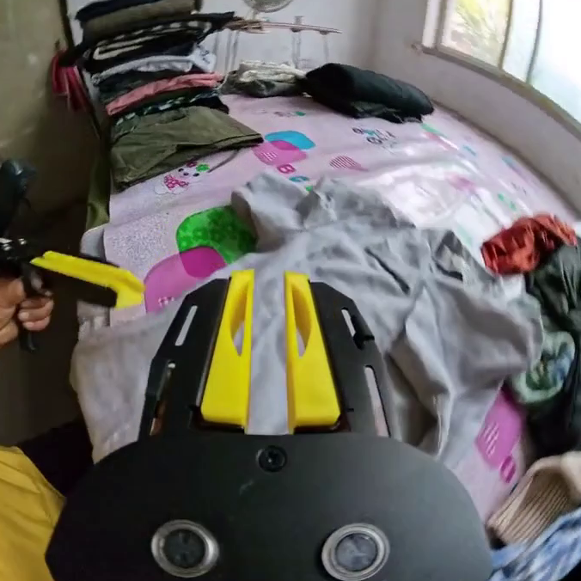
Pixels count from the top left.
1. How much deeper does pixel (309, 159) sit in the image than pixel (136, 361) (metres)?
approx. 0.292 meters
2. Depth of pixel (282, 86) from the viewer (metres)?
approx. 0.811 meters
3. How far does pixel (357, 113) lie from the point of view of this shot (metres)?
approx. 0.717 meters
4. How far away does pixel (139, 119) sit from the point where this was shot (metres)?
approx. 0.475 meters
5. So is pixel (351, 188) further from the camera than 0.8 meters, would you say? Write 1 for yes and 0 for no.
0
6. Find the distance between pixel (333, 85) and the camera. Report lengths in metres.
approx. 0.719 meters
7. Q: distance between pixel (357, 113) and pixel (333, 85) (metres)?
approx. 0.163 meters
